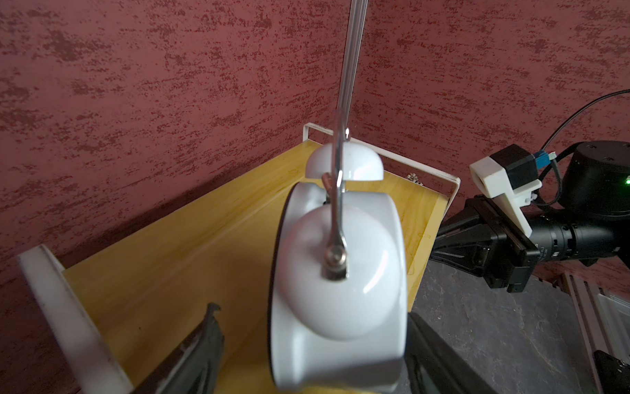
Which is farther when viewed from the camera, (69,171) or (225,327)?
(69,171)

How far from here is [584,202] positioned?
0.249 meters

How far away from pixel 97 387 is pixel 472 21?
2.533 feet

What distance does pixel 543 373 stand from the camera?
0.457m

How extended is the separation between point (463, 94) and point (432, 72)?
0.313 ft

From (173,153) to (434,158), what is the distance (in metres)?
0.683

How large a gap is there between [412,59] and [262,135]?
45.5 centimetres

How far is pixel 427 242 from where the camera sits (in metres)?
0.209

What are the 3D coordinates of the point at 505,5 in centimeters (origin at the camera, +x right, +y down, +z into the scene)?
(40.6, -38.2, 49.6)

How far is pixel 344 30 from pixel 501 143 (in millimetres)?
500

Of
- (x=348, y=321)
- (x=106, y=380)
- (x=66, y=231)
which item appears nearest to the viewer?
(x=348, y=321)

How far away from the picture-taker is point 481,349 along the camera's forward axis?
477 mm

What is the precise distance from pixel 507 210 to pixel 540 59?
0.466m

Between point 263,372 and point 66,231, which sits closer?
point 263,372

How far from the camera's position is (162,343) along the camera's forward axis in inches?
5.01

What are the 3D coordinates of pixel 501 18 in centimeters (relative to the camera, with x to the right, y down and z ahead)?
(40.7, -36.4, 50.8)

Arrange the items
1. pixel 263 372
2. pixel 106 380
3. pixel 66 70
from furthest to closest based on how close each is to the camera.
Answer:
pixel 66 70 → pixel 263 372 → pixel 106 380

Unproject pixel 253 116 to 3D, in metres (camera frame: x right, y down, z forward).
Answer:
(-0.125, -0.153, 0.468)

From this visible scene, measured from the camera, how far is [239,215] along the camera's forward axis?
20.9 cm

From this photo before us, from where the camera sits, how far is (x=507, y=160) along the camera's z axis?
23.3cm

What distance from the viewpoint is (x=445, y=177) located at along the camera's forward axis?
25.5 cm

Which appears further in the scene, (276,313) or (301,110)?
(301,110)

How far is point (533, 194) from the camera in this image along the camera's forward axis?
24.6 centimetres
